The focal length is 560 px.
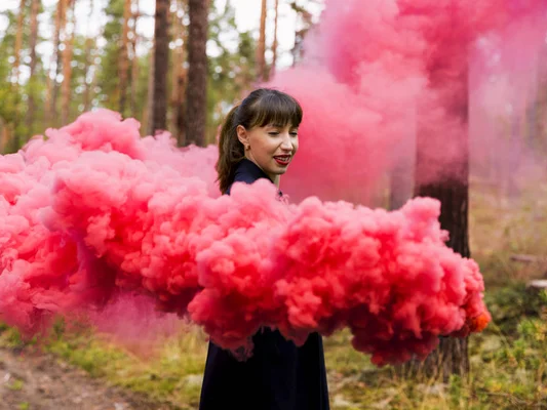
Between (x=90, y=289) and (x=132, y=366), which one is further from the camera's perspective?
(x=132, y=366)

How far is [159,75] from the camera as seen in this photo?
330 inches

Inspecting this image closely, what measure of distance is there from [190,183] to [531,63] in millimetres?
3567

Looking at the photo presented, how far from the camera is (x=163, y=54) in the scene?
28.1ft

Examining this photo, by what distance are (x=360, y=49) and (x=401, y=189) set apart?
5.63m

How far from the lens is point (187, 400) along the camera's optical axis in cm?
498

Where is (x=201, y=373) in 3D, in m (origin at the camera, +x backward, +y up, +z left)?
(-5.46, -1.64, 0.70)

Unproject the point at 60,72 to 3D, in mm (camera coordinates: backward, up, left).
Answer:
(-24779, 5893, 9466)

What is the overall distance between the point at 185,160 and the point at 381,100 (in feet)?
4.03

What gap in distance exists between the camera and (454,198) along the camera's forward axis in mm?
5004

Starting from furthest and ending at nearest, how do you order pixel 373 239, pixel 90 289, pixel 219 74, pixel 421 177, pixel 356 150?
pixel 219 74, pixel 421 177, pixel 356 150, pixel 90 289, pixel 373 239

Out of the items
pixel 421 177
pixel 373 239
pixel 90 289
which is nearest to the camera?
pixel 373 239

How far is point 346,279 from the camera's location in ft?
4.73

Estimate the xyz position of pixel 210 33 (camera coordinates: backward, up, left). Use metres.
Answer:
(-20.85, 6.39, 2.33)

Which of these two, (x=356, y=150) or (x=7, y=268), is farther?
(x=356, y=150)

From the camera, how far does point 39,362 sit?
5.83m

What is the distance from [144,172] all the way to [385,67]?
182 cm

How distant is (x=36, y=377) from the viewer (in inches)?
213

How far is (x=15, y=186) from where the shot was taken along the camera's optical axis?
222 centimetres

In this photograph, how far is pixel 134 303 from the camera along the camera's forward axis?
6.73 feet

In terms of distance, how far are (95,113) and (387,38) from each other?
1678mm

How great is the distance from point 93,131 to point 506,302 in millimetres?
5676

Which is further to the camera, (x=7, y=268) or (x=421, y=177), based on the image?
(x=421, y=177)
